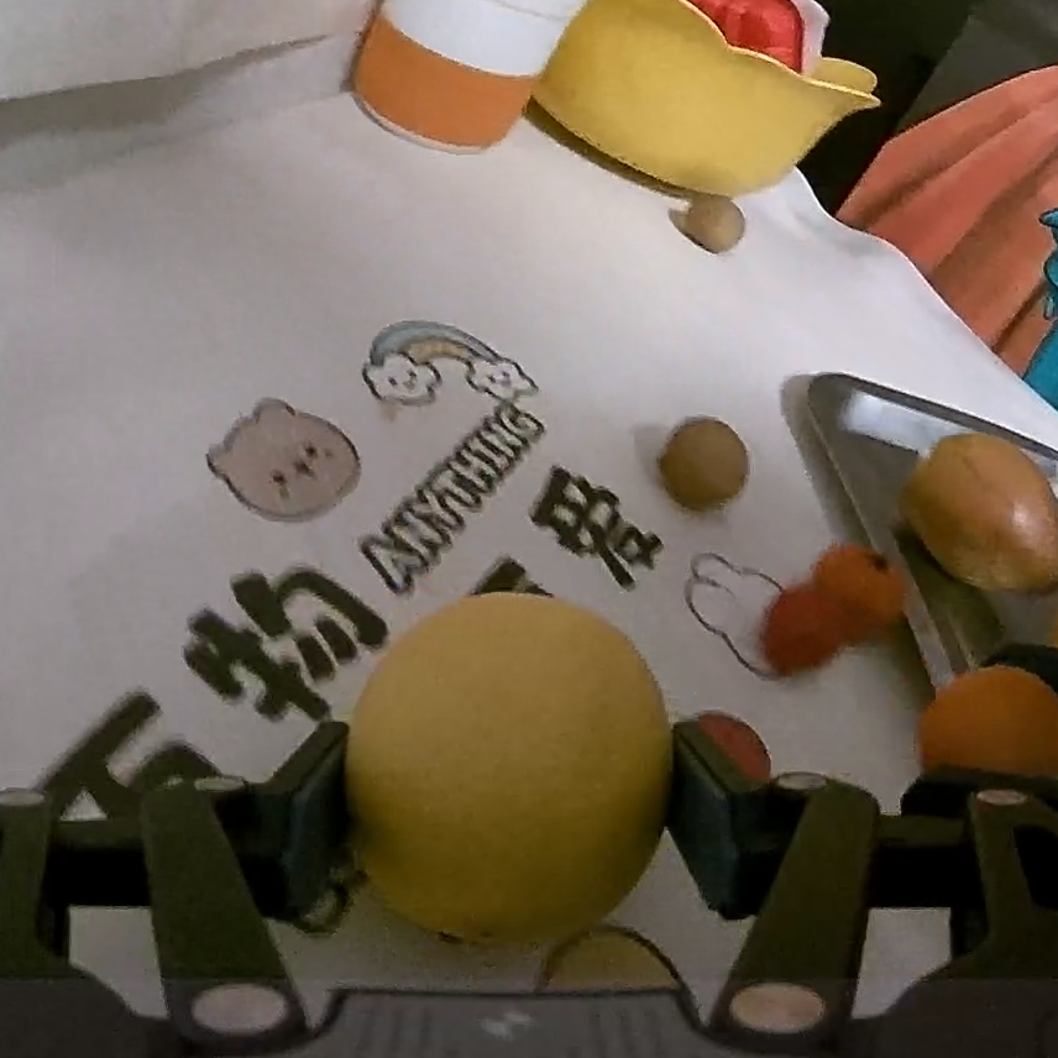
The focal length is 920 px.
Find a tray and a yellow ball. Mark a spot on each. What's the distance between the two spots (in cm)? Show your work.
Tray: pixel (874, 430), depth ≈ 36.1 cm
Yellow ball: pixel (511, 737), depth ≈ 12.1 cm
Offset across the image ≈ 16.7 cm
Depth offset = 36.1 − 12.1 = 24.0 cm
Straight-line distance = √(offset across the image² + depth offset²) = √(16.7² + 24.0²) = 29.2 cm
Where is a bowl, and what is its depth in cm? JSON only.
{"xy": [640, 79], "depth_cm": 38.7}
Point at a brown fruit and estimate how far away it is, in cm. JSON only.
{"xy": [978, 503], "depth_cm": 28.7}
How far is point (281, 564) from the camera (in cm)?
19.5
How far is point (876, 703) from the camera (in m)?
0.25
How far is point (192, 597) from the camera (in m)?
0.18
